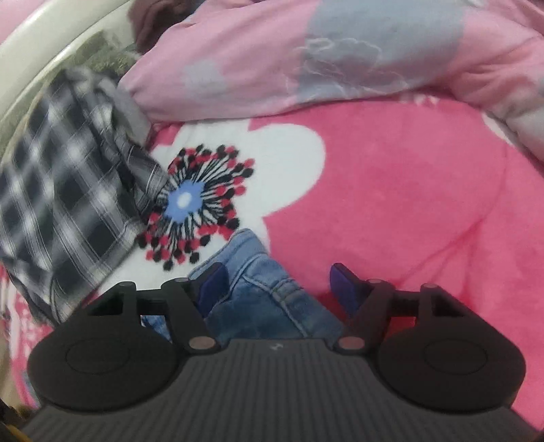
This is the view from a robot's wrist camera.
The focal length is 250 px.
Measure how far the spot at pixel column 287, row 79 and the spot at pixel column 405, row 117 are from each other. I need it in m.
approx 0.113m

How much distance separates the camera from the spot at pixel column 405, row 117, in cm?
Somewhere near 19.4cm.

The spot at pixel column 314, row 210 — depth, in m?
Roughly 0.177m.

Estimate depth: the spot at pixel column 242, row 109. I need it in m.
0.244m.

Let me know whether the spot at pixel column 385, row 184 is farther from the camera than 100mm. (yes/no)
Yes.

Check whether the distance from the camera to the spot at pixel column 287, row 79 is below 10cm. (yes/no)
No.

